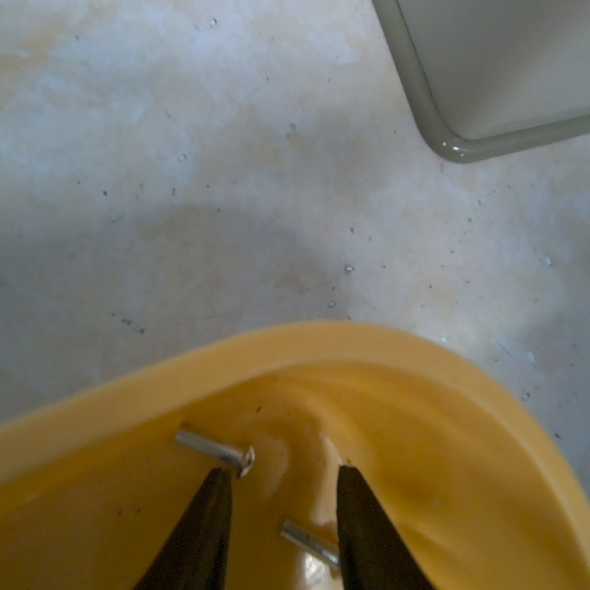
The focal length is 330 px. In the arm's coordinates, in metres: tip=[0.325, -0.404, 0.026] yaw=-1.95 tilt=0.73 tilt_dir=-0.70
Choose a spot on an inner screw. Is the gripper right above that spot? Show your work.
Inner screw: pixel (309, 544)
Spot straight below the gripper: (291, 473)
Error right in the picture ~ 0.005 m
Error up in the picture ~ -0.018 m
Picture right, in the arm's axes = (cos(yaw), sin(yaw)) = (cos(-1.95), sin(-1.95)) = (-0.370, -0.929)
Picture up, in the arm's axes = (-sin(yaw), cos(yaw)) = (0.929, -0.370)
Move = error right * picture right + error up * picture up = 0.005 * (-0.370, -0.929) + (-0.018) * (0.929, -0.370) = (-0.019, 0.002) m
Target = tip + move = (0.325, -0.404) + (-0.019, 0.002) = (0.306, -0.402) m
Length of the move = sqrt((-0.019)**2 + 0.002**2) = 0.019 m
Lined up (within 0.02 m)? 0.019 < 0.02, so yes
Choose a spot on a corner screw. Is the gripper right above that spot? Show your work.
Corner screw: pixel (213, 453)
Spot straight below the gripper: (291, 473)
Error right in the picture ~ -0.023 m
Error up in the picture ~ 0.007 m
Picture right, in the arm's axes = (cos(yaw), sin(yaw)) = (cos(-1.95), sin(-1.95)) = (-0.370, -0.929)
Picture up, in the arm's axes = (-sin(yaw), cos(yaw)) = (0.929, -0.370)
Move = error right * picture right + error up * picture up = -0.023 * (-0.370, -0.929) + 0.007 * (0.929, -0.370) = (0.015, 0.019) m
Target = tip + move = (0.325, -0.404) + (0.015, 0.019) = (0.340, -0.385) m
Length of the move = sqrt(0.015**2 + 0.019**2) = 0.024 m
Lined up (within 0.02 m)? 0.024 >= 0.02, so no
